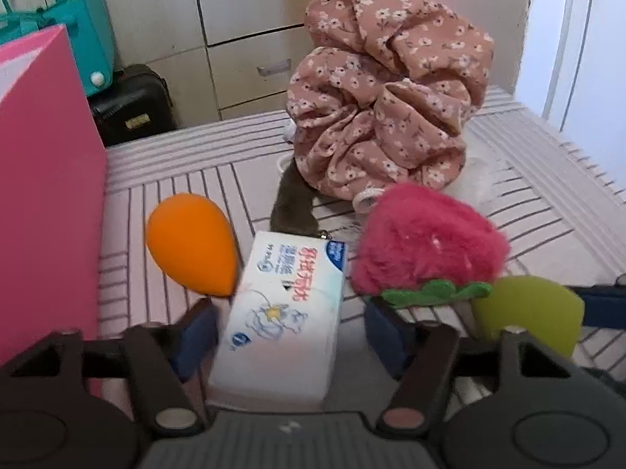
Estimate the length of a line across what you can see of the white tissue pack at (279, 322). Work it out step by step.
Real size ≈ 4.3 cm
Edges: (226, 315), (338, 330)
Apparent size = √((338 − 226)² + (330 − 315)²) = 113 px
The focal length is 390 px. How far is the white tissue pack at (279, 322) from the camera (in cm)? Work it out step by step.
Depth = focal length × real size / apparent size = 390 × 4.3 / 113 = 14.8 cm
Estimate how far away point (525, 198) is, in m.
0.214
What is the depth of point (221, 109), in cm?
103.5
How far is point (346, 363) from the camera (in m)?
0.149
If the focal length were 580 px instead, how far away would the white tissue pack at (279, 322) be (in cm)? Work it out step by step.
Depth = focal length × real size / apparent size = 580 × 4.3 / 113 = 22.1 cm
